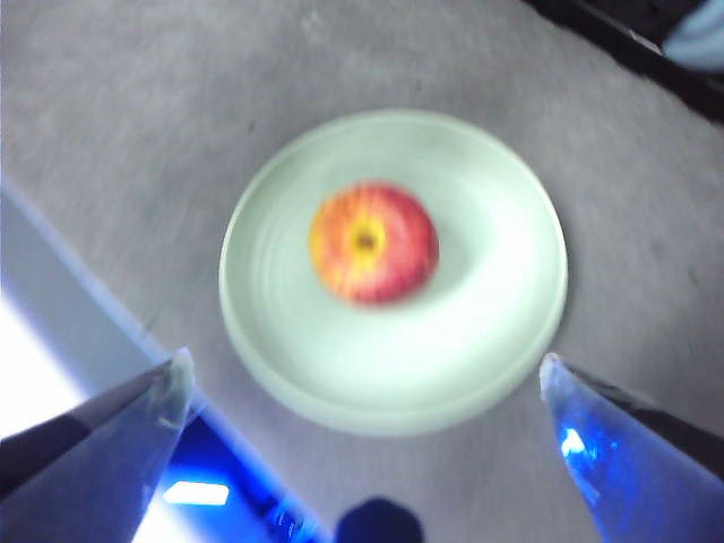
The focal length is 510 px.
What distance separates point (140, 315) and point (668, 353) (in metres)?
0.315

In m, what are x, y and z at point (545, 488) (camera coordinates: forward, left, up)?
(0.076, -0.026, -0.032)

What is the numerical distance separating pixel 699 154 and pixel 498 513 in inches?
12.38

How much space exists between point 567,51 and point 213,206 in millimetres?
268

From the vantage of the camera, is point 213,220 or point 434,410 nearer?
point 434,410

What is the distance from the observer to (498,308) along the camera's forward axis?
0.301 metres

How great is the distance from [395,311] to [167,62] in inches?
10.34

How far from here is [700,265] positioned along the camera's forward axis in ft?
0.979

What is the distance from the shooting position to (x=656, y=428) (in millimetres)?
71

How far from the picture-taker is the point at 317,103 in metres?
0.365

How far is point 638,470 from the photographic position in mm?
73

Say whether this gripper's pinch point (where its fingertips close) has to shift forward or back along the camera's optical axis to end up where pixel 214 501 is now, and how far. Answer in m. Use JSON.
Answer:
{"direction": "back", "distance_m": 0.057}

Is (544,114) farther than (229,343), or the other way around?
(544,114)

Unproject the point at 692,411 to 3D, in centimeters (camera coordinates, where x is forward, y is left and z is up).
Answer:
(27.5, -17.3, -7.6)

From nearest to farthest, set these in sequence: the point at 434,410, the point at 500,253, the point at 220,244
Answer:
the point at 434,410, the point at 500,253, the point at 220,244

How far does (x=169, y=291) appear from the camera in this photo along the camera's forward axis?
1.080ft

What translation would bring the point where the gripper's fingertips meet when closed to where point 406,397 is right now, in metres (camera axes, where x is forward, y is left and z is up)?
(0.154, -0.020, -0.046)

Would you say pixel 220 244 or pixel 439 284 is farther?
pixel 220 244

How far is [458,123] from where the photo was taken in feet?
1.133

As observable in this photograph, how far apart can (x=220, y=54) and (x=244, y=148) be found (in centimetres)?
8.7

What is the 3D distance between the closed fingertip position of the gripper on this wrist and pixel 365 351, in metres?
0.170

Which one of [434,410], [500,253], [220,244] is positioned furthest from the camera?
[220,244]

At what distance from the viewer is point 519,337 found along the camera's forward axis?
287 millimetres

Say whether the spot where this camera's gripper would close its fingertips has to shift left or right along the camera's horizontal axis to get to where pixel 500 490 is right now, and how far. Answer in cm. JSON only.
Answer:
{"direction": "right", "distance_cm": 2.3}

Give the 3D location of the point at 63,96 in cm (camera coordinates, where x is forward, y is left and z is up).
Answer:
(38.9, 23.3, 13.2)

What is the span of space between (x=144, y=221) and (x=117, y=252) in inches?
1.07

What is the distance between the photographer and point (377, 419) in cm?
28.1
